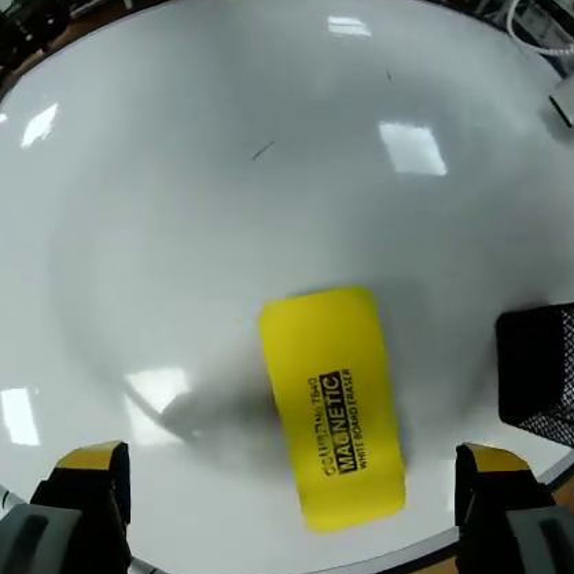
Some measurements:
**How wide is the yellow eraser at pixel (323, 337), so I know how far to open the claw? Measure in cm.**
~4.7 centimetres

